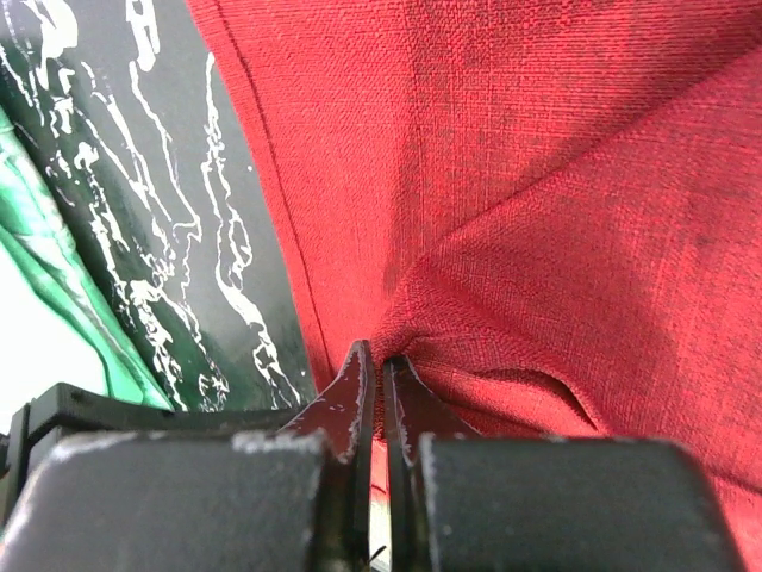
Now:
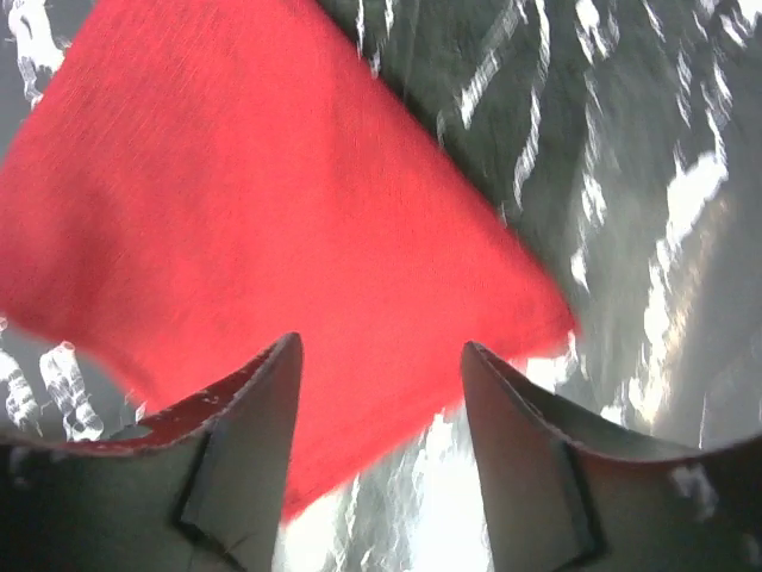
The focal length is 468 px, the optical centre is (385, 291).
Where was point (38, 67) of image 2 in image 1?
out of view
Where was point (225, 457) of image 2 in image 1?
on the gripper
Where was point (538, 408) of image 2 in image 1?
on the gripper
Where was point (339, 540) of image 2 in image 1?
out of view
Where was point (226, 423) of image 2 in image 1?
on the gripper
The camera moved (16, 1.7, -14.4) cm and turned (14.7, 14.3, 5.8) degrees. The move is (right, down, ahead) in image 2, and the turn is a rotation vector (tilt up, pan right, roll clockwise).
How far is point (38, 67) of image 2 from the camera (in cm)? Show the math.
In image 1: out of view, so can't triangulate
Estimated depth ≈ 24.6 cm
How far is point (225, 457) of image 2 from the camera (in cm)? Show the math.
In image 1: it moves with the camera, so can't triangulate
Estimated depth ≈ 8.1 cm
